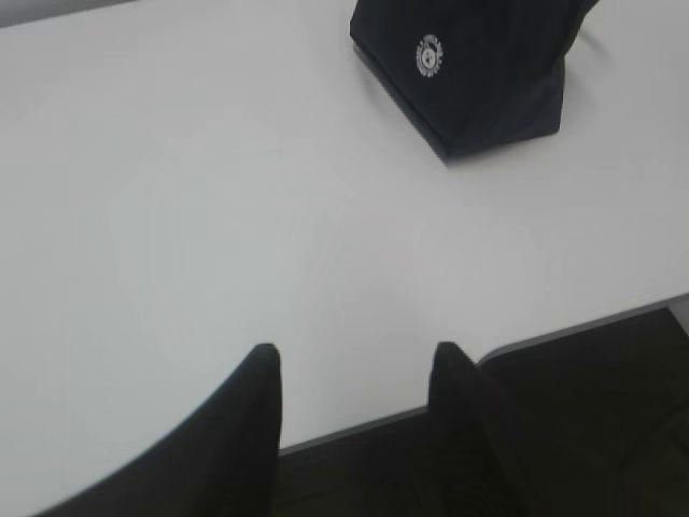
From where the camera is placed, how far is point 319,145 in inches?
19.68

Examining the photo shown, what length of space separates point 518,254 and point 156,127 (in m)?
0.364

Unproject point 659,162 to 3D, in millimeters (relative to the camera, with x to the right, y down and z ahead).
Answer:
(272, -69, 462)

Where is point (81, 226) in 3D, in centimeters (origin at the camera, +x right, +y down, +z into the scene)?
(-22.8, -1.3, 46.1)

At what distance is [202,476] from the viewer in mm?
69

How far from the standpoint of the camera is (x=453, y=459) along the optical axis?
95 mm

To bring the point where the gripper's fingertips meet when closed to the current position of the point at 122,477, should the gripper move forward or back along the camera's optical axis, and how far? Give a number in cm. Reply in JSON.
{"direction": "back", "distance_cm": 5.1}

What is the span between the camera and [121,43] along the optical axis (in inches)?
24.16

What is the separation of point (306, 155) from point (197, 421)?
424mm

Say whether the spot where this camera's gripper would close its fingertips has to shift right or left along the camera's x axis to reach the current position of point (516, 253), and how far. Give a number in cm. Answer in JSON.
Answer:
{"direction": "right", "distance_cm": 13.2}

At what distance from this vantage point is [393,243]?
0.430 m

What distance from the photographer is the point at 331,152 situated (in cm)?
49.4

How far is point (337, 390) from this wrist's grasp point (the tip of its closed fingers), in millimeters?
254

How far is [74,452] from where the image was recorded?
0.352 metres

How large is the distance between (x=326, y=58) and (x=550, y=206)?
0.286 meters

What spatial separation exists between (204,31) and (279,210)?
28.9 cm

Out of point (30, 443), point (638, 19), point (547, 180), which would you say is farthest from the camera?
point (638, 19)

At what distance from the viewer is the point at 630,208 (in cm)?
43.7

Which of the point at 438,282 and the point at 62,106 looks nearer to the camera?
the point at 438,282

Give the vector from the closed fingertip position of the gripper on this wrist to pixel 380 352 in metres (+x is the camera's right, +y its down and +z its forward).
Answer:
(0.022, 0.044, 0.259)

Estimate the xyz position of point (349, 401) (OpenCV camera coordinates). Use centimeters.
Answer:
(0.3, 10.8, 36.0)

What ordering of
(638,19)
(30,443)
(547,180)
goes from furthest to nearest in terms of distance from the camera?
(638,19), (547,180), (30,443)

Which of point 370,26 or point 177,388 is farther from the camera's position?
point 370,26

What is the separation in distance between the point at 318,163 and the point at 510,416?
1.366 feet

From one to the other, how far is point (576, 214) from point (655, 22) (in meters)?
0.290

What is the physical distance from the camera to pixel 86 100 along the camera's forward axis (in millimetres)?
558

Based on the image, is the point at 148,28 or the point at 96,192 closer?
the point at 96,192
